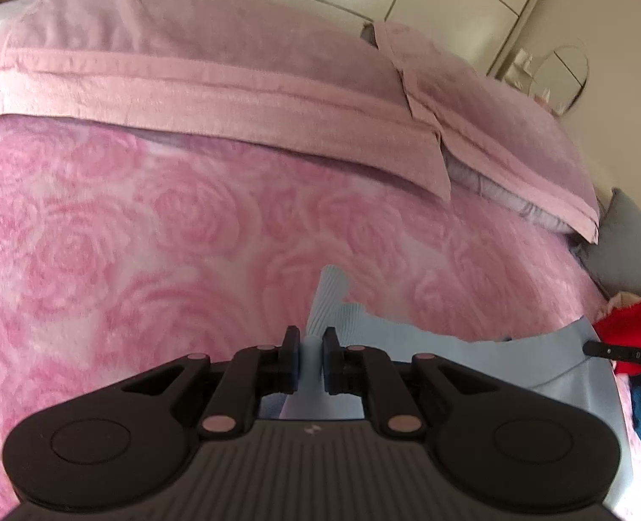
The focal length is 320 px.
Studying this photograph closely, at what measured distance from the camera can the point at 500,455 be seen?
0.046m

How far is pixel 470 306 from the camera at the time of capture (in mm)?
352

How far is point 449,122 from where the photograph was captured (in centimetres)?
44.6

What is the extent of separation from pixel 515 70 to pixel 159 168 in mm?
2145

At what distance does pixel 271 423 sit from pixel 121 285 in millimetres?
194

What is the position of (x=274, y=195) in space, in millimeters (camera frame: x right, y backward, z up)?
(-50, -337, 70)

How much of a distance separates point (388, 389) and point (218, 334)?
16.1 centimetres

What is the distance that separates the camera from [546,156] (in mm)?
563

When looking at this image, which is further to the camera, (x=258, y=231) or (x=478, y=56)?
(x=478, y=56)

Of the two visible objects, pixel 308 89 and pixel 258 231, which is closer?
pixel 258 231

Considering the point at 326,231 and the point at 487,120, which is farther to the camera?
the point at 487,120

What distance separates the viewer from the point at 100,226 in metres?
0.222

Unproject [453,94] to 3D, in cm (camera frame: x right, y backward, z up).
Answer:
(22.4, -44.3, 27.5)

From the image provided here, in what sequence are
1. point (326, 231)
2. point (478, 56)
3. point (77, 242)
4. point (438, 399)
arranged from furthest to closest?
point (478, 56)
point (326, 231)
point (77, 242)
point (438, 399)

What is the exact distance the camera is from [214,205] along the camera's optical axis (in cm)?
29.2

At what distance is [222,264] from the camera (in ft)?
0.826

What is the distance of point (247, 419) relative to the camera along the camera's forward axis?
0.062 meters

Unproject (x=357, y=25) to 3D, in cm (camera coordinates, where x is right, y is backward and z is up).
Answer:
(23.1, -146.8, 137.2)

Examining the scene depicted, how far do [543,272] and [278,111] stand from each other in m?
0.571

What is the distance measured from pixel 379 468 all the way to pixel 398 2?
2.084 meters

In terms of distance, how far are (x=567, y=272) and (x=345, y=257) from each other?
0.653 meters

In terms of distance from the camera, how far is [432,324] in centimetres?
30.5

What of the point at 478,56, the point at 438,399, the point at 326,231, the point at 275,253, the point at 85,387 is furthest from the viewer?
the point at 478,56
